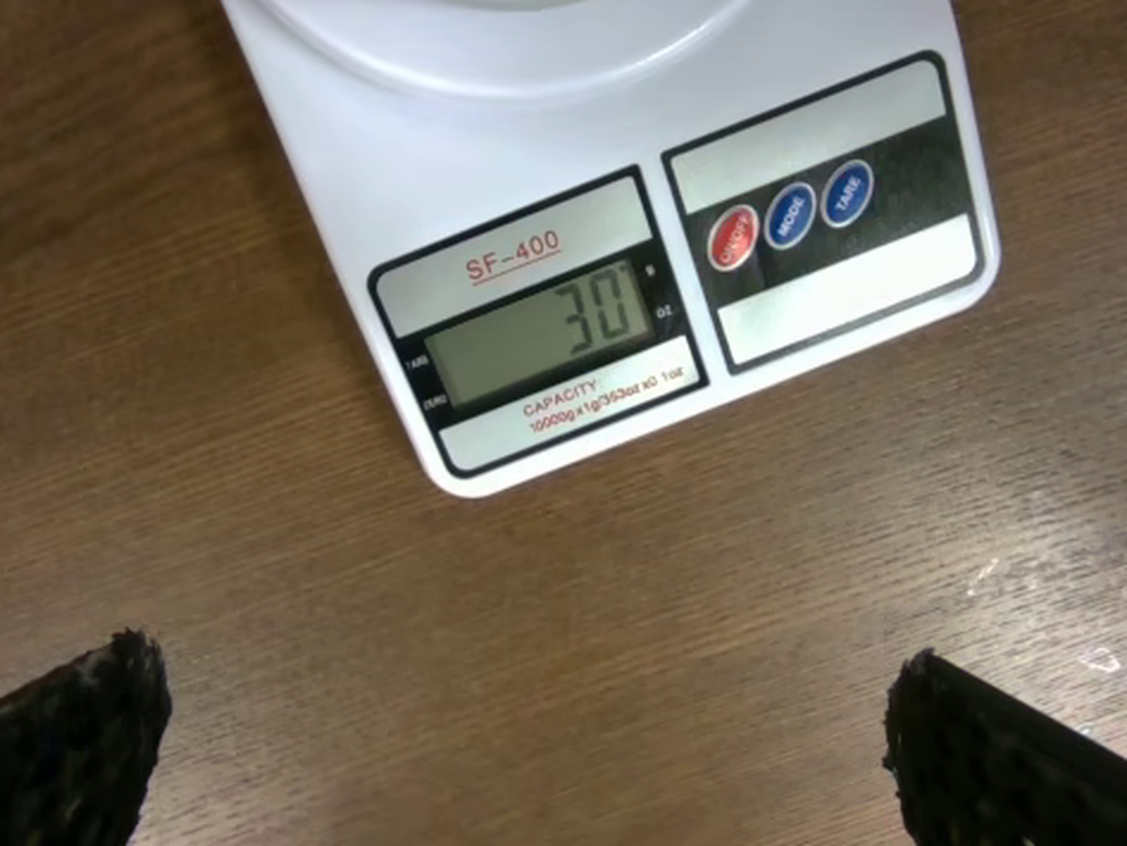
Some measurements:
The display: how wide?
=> 0.018m
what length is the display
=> 0.052m
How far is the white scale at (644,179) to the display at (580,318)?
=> 0.035m
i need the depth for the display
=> 0.186m
